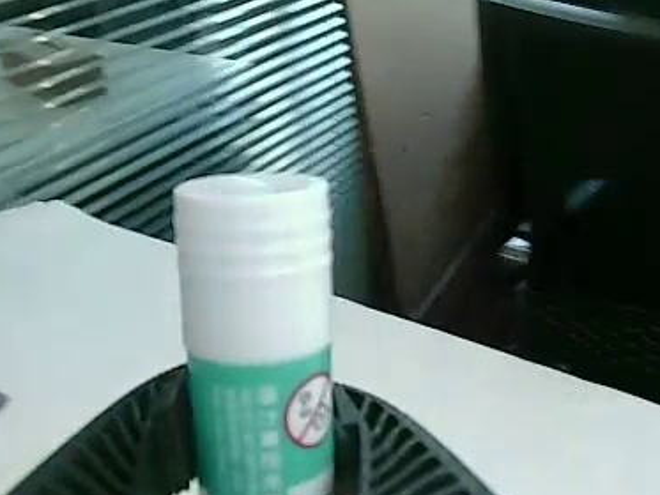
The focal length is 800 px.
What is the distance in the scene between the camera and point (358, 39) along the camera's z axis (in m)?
1.307

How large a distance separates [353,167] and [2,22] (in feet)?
2.511

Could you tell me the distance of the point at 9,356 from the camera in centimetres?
60.5

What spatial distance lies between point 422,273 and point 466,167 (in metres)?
0.297

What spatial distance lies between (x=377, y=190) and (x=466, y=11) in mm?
482

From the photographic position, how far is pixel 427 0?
4.971 ft

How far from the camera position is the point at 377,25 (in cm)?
135.5

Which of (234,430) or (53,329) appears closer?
(234,430)

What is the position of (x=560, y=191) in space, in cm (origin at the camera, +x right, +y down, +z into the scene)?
(21.5, -5.2, 75.8)

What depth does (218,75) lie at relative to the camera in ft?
3.640

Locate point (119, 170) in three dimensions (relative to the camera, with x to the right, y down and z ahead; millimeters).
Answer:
(-264, -97, 992)

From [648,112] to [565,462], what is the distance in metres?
0.303

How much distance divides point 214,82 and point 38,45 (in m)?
0.296

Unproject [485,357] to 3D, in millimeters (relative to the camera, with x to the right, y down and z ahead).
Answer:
(113, 80, 581)

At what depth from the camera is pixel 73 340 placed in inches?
24.43

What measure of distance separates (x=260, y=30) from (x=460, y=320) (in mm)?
979

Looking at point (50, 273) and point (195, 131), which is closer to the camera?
point (50, 273)

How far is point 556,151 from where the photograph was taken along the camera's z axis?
73.0 centimetres

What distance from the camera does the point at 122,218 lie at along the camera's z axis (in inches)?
39.67

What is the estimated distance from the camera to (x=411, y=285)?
1.705 m

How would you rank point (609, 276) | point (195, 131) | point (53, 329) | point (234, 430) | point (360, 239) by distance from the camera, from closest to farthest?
1. point (234, 430)
2. point (53, 329)
3. point (609, 276)
4. point (195, 131)
5. point (360, 239)

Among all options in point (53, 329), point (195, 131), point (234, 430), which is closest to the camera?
point (234, 430)

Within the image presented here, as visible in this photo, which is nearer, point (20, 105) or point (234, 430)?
point (234, 430)
